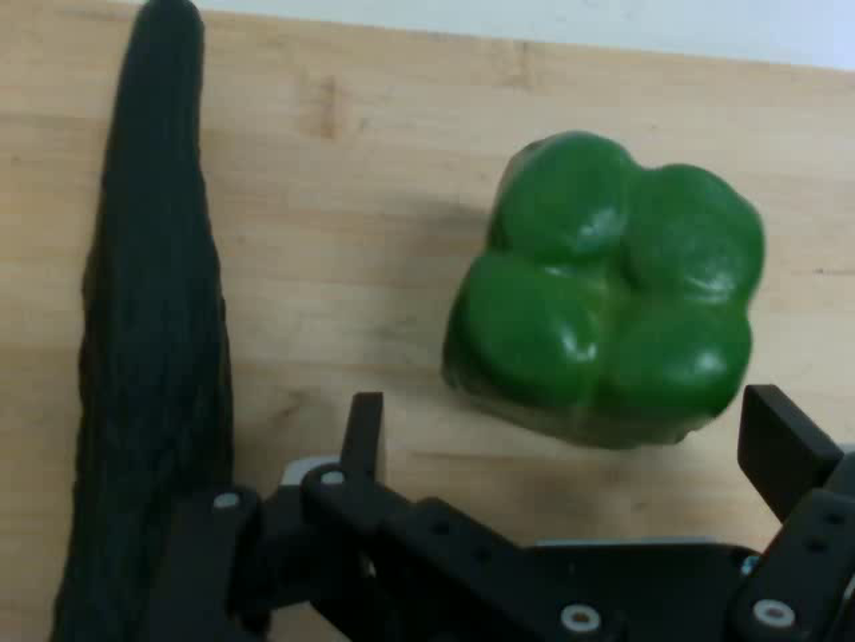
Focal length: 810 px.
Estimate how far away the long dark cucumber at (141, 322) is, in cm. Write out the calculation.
True span ~ 3.6 cm
Edges: (84, 317), (225, 330)
Apparent span = sqrt((225 - 84)**2 + (330 - 317)**2) = 142 px
Depth = focal length * true span / apparent span = 810 * 3.6 / 142 = 20.5 cm
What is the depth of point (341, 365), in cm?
23.2
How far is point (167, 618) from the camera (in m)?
0.101
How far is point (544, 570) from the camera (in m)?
0.103
